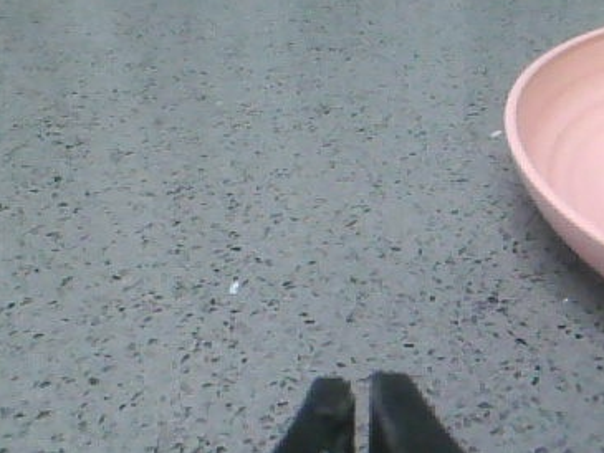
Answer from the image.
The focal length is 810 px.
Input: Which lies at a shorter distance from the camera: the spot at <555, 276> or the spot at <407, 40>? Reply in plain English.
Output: Closer: the spot at <555, 276>
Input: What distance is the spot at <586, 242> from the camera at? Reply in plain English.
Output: Its depth is about 190 mm.
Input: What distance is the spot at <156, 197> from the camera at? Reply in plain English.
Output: 260 mm or so.
